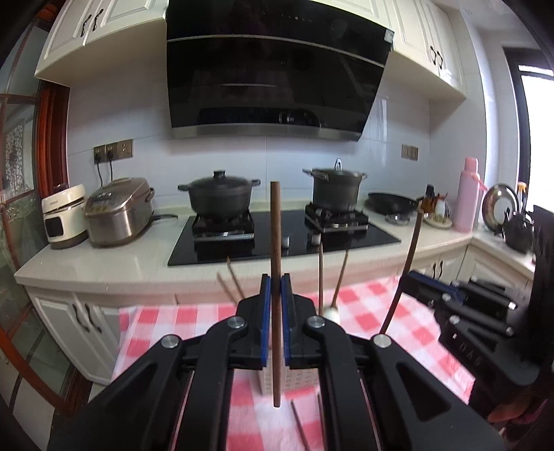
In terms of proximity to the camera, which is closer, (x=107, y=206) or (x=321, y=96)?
(x=107, y=206)

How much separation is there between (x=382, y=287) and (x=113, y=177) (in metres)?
1.283

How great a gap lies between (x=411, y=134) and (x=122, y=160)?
68.70 inches

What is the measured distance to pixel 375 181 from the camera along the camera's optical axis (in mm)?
1198

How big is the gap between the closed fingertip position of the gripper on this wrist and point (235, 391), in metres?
0.324

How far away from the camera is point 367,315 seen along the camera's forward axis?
49.4 cm

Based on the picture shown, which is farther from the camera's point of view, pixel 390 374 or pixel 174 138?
pixel 174 138

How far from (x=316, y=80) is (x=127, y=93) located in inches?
35.98

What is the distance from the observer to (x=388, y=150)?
1145 mm

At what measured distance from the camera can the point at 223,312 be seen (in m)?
0.517

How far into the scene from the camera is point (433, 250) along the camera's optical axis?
677 millimetres

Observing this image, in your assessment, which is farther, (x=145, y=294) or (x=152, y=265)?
(x=152, y=265)

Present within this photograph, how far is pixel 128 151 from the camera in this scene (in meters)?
0.822

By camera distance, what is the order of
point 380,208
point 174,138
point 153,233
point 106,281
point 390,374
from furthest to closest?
1. point 380,208
2. point 174,138
3. point 153,233
4. point 106,281
5. point 390,374

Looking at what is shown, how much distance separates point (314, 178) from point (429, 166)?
3.625 feet

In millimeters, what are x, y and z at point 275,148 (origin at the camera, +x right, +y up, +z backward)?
(-2, 393, -1005)

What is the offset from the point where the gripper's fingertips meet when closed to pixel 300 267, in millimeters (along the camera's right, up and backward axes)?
(65, -69, -428)

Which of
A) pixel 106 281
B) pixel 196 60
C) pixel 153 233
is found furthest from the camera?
pixel 153 233

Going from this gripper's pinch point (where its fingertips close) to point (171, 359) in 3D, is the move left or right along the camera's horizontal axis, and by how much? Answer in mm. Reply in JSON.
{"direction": "left", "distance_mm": 35}

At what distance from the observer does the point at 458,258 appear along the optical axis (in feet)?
2.692

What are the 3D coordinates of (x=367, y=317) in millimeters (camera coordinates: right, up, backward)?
(238, -231, -489)

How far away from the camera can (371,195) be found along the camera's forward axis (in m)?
1.106

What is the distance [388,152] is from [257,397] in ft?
4.502

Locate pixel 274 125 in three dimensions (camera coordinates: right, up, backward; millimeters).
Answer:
(-8, 450, -862)

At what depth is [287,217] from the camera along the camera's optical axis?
94.1 centimetres

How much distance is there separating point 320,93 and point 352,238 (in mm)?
615

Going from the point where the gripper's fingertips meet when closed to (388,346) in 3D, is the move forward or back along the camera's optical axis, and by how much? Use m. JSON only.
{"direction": "back", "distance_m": 0.071}
